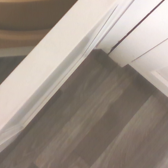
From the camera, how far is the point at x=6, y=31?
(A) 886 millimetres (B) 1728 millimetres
A
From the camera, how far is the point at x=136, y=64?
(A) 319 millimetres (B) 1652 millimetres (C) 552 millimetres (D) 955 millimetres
D
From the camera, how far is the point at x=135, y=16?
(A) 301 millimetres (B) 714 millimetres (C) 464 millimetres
B
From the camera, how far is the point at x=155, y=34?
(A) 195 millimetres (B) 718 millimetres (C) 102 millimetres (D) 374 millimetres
B
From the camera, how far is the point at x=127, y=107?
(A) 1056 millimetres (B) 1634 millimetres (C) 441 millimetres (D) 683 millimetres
A
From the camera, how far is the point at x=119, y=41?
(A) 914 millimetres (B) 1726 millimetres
A
